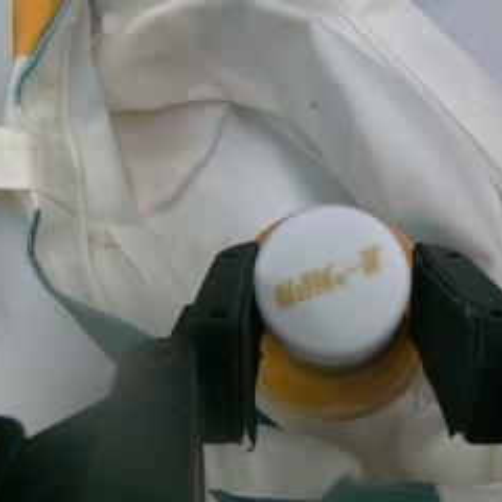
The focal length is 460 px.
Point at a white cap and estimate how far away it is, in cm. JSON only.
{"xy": [331, 270], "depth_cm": 8.9}
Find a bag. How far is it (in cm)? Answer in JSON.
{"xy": [206, 118], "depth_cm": 25.8}
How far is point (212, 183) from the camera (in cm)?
26.2
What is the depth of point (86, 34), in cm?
20.9
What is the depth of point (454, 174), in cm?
16.8
